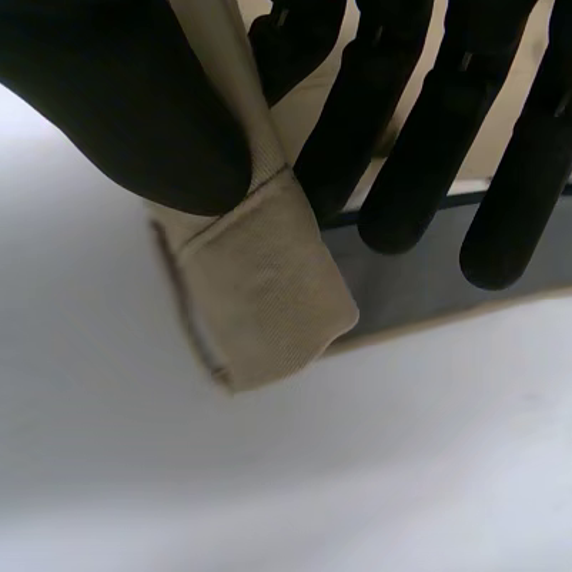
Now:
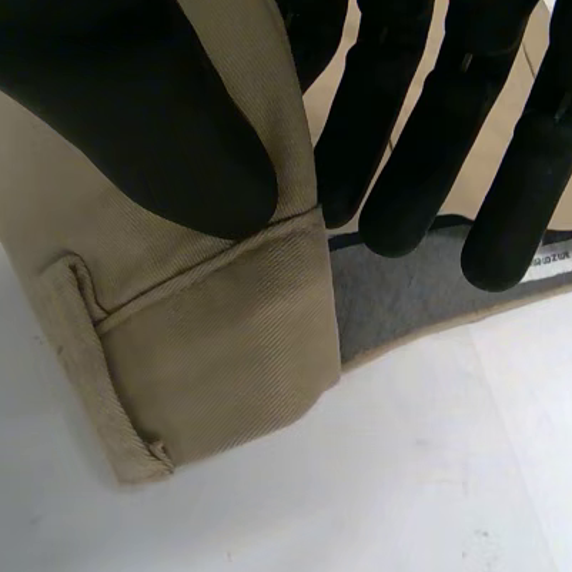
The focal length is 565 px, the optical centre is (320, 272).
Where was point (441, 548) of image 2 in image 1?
[533, 495]
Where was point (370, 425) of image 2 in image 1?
[483, 371]
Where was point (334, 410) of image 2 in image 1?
[451, 350]
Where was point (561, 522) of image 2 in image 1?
out of view
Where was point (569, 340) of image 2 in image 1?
out of view
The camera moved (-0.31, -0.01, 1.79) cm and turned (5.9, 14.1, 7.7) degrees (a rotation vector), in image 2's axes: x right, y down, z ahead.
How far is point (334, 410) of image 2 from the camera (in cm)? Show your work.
In image 1: (451, 350)
Lens distortion: small
With the camera's turn undone = (451, 350) rotated by (-5.9, -14.1, -7.7) degrees = (324, 398)
Shift in y = 398 - 410 = -12 px
Pixels from centre = 398 - 272 = 126 px
Depth = (focal length · move down - pixels from centre · move ahead) / shift = (565 · (-0.01) - 126 · 1.79) / (-12) = (-5.65 - 225.54) / (-12) = -231.19 / (-12) = 19.3 cm
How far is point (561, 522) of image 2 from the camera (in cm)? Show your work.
In image 1: out of view, so can't triangulate
Depth by eye ≈ 24.1 cm
